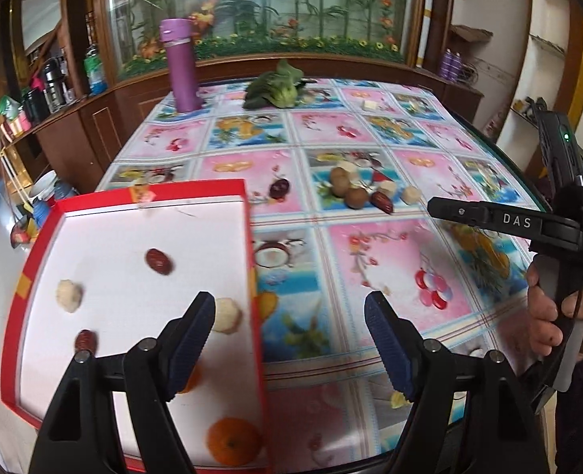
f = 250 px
### Estimate how far from the lens the surface at (402, 210) is.
26.7 centimeters

### is the surface at (152, 48) closer than 60 centimeters to the camera
no

### Check which of the surface at (473, 152) and the surface at (283, 295) is farther from the camera.
the surface at (473, 152)

### Which is nearest the camera out of the surface at (148, 257) and the surface at (356, 131)?
the surface at (148, 257)

### I need to know: is the surface at (202, 306) over 5 centimeters from the camera?
yes

### Let me check the distance from the surface at (152, 48) to the surface at (202, 306).
146.7 centimeters

### How distant is the surface at (473, 152) from the surface at (148, 257)?
58.7 centimeters

